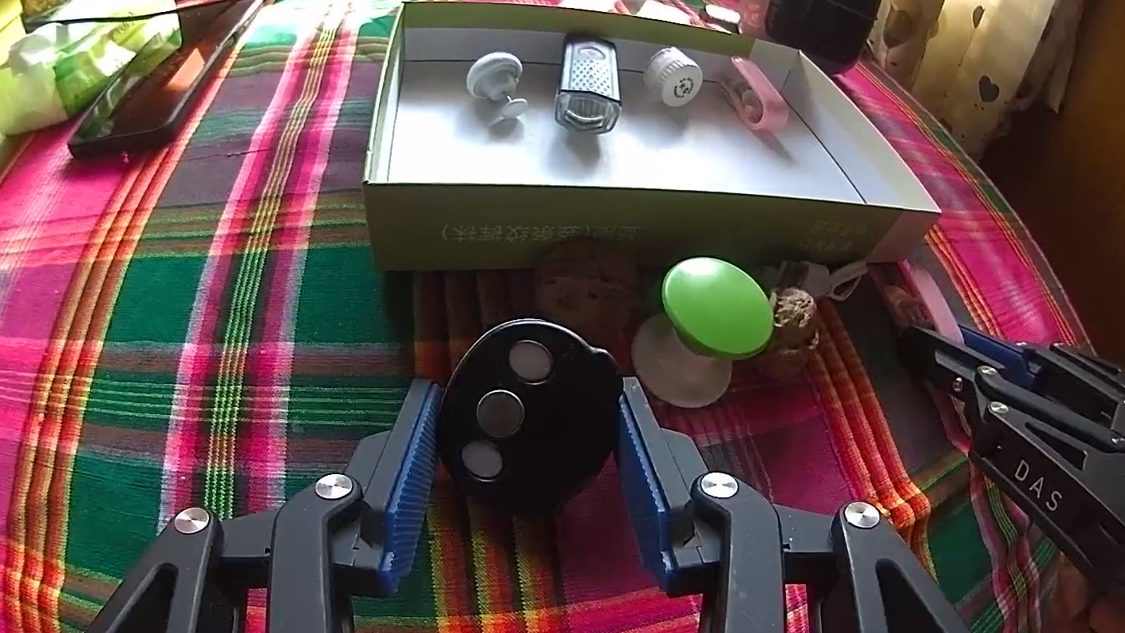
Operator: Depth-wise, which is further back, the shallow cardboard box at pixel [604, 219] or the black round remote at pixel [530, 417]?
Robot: shallow cardboard box
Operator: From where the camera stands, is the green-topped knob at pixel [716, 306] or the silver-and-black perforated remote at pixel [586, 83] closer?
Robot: green-topped knob
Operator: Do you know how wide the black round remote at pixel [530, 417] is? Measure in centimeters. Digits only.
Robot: 4.1
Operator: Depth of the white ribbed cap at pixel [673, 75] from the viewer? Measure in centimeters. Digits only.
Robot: 22.1
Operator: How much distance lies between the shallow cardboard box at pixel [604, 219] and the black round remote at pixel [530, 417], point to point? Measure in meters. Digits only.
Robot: 0.062
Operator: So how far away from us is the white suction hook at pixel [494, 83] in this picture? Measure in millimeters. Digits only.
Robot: 204
